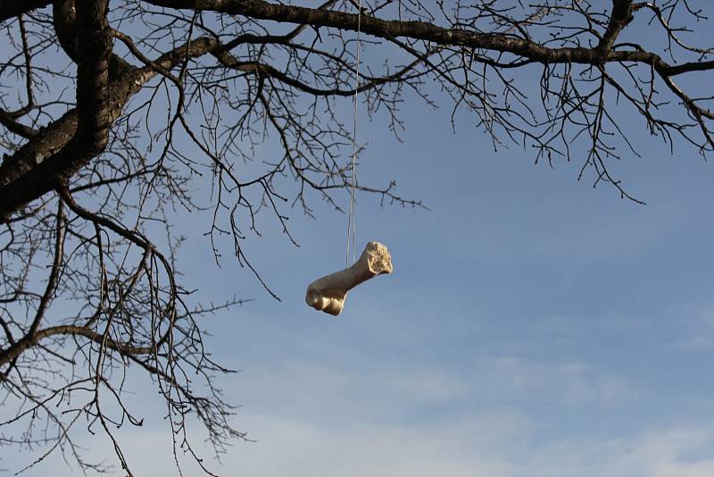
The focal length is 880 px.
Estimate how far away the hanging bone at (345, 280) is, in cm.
354.1
